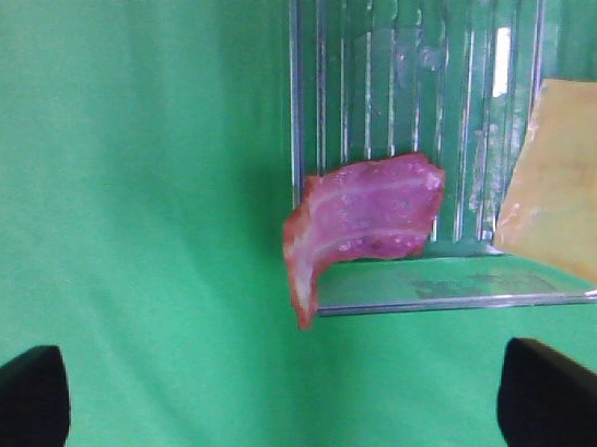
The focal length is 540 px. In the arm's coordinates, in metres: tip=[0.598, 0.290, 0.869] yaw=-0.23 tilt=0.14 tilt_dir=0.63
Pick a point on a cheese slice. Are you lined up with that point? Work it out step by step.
Cheese slice: pixel (568, 208)
Going straight down, the gripper lands at: (252, 230)
Offset right in the image ~ 0.136 m
Offset up in the image ~ 0.016 m
Image right, in the arm's axes = (cos(yaw), sin(yaw)) = (cos(-0.23), sin(-0.23)) = (0.974, -0.228)
Image up, in the arm's axes = (-sin(yaw), cos(yaw)) = (0.228, 0.974)
Move = offset right * image right + offset up * image up = 0.136 * (0.974, -0.228) + 0.016 * (0.228, 0.974) = (0.136, -0.015) m
New position = tip + move = (0.598, 0.290) + (0.136, -0.015) = (0.734, 0.275) m
Length of the move = sqrt(0.136**2 + (-0.015)**2) = 0.137 m
Lined up (within 0.02 m)? 0.137 >= 0.02, so no
